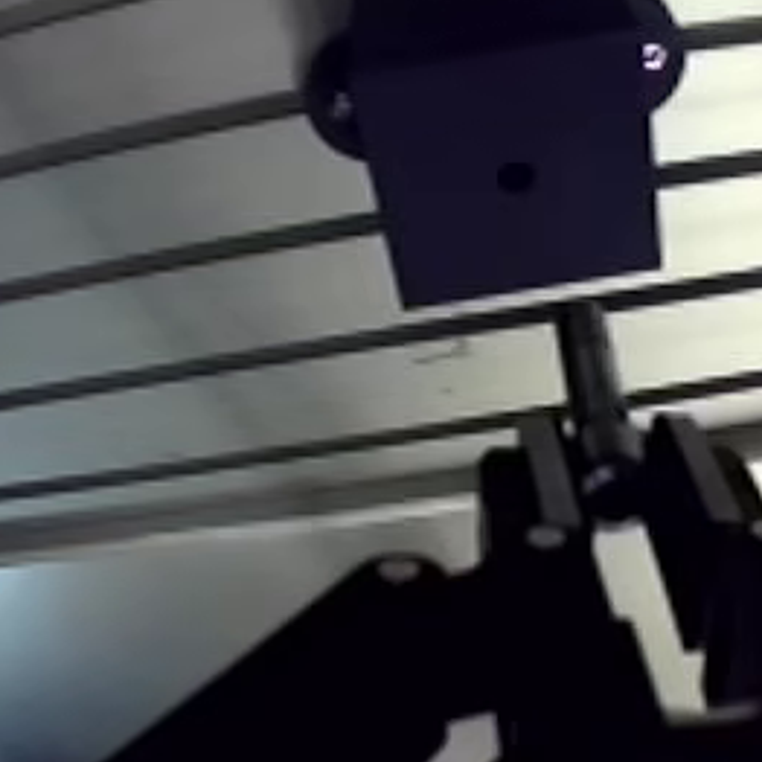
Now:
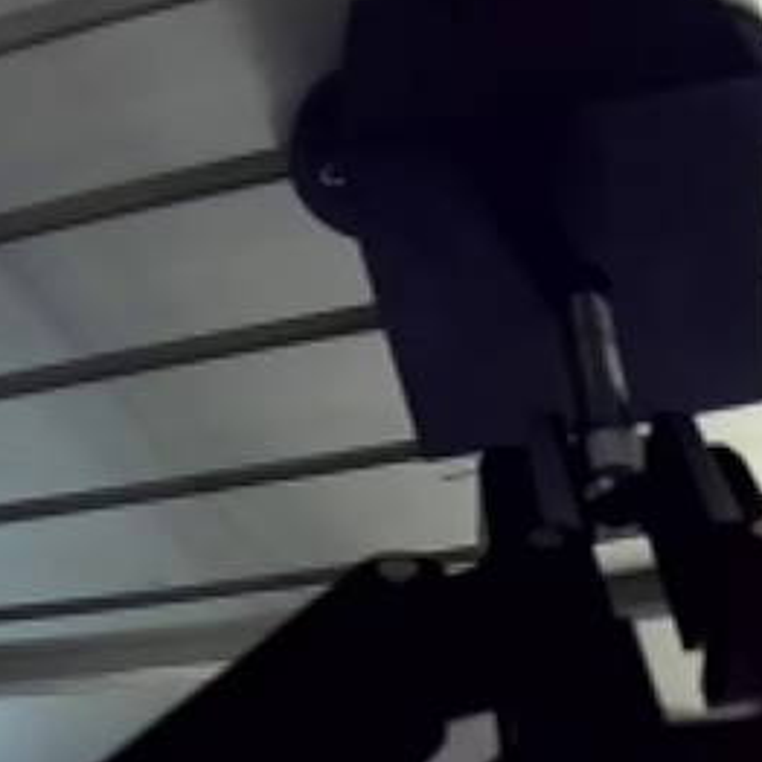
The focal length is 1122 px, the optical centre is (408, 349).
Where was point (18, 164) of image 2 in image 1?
[92, 98]
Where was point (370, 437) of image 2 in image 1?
[367, 322]
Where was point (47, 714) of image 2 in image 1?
[72, 580]
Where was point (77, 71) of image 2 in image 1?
[143, 27]
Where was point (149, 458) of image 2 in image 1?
[177, 342]
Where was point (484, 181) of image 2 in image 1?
[447, 103]
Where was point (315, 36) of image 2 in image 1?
[325, 6]
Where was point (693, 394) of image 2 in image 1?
[598, 265]
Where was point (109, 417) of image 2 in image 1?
[147, 307]
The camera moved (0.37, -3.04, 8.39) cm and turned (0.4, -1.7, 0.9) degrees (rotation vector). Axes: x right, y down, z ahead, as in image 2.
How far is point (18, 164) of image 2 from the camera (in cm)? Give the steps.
Match in image 1: (92, 98)
Lens distortion: too large to triangulate
Estimated depth ≈ 26.1 cm
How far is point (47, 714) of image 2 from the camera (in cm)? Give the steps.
Match in image 1: (72, 580)
Lens distortion: too large to triangulate
Estimated depth ≈ 39.5 cm
